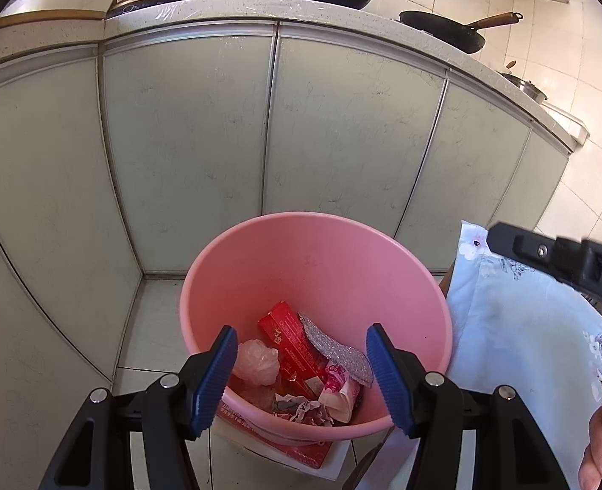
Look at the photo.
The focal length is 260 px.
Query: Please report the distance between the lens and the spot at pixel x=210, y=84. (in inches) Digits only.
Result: 16.9
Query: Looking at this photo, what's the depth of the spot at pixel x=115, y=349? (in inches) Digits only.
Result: 19.6
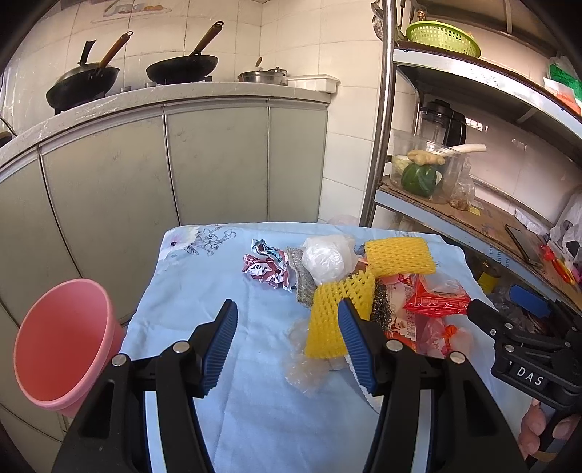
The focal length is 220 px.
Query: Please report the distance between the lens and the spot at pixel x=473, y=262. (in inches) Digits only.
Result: 23.7
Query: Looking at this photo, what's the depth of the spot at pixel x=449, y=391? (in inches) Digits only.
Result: 1.9
